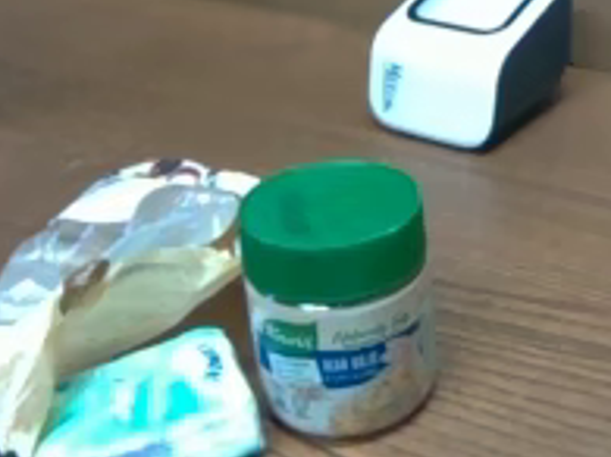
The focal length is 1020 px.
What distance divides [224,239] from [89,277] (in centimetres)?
5.0

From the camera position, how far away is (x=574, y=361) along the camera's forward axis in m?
0.409

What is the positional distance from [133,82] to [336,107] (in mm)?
155

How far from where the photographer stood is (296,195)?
1.243ft

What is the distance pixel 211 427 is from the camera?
1.241ft

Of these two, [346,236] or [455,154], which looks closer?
[346,236]

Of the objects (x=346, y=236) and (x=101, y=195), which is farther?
(x=101, y=195)

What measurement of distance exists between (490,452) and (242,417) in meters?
0.088

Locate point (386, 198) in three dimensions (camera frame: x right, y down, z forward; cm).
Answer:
(3.0, -1.1, 37.0)

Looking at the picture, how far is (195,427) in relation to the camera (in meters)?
0.377

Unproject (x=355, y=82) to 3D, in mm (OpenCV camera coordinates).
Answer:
(35, -99, 699)

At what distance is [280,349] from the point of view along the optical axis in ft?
1.224

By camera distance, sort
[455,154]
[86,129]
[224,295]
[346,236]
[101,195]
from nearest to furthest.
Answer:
1. [346,236]
2. [224,295]
3. [101,195]
4. [455,154]
5. [86,129]

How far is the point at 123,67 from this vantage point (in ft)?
2.505

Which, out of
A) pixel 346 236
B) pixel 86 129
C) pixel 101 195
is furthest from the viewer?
pixel 86 129

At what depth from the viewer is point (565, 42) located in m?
0.609

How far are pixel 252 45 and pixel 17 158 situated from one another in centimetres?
20.8

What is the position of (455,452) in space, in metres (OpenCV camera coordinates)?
(0.055, 0.081, 0.376)

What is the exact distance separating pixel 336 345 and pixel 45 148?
0.343m

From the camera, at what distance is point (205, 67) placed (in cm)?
74.9

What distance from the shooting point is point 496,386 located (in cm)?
40.5

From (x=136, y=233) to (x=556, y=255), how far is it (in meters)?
0.192
